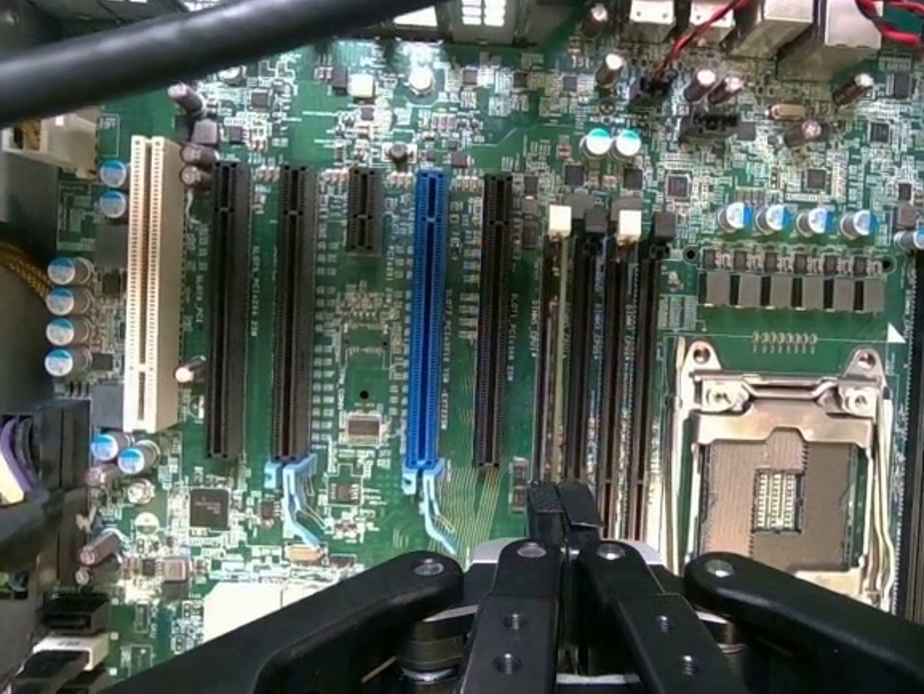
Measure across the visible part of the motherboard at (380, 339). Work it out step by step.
Real span ≈ 27.5 cm
Edge pixels: (49, 368), (915, 294)
Apparent span = √((915 - 49)² + (368 - 294)²) = 869 px
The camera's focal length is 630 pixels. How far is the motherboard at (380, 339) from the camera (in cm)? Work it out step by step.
Distance = focal length × real span / apparent span = 630 × 27.5 / 869 = 19.9 cm
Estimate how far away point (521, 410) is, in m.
0.202
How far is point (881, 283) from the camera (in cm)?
20.2
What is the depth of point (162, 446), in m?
0.197
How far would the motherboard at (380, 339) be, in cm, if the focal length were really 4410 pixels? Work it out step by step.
Distance = focal length × real span / apparent span = 4410 × 27.5 / 869 = 139.6 cm
